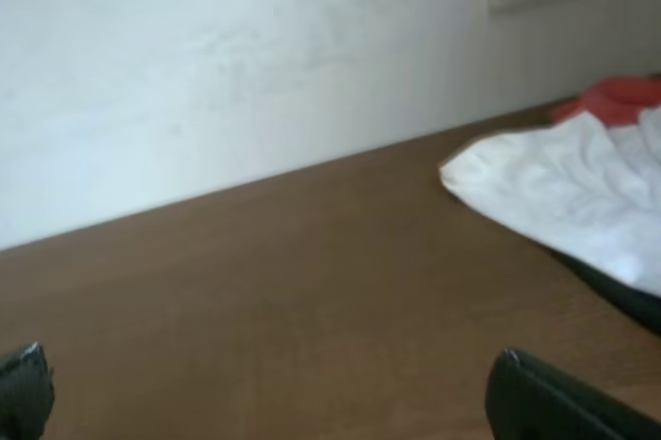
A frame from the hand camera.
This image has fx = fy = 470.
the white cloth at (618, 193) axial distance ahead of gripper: 28.7 cm
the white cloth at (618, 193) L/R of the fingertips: Right
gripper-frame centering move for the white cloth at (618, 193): 29.1 cm to the right, 8.8 cm down
